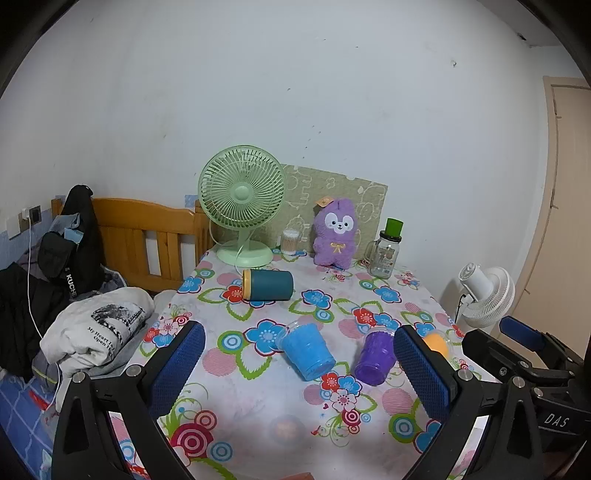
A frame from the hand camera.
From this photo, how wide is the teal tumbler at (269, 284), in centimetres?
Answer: 6.9 cm
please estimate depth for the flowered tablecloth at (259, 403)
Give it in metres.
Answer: 0.264 m
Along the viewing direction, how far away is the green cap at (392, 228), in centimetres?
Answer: 63.5 cm
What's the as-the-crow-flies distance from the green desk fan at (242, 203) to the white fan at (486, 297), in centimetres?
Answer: 95.5 cm
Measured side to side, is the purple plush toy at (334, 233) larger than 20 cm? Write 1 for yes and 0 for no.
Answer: 0
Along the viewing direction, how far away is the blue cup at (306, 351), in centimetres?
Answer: 30.9 cm
